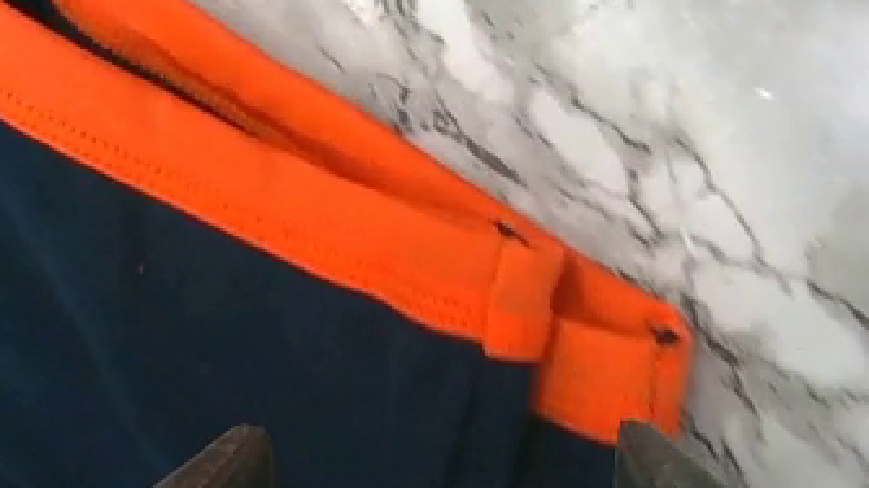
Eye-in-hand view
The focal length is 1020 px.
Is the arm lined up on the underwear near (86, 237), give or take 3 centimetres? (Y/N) N
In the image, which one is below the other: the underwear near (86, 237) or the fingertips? the fingertips
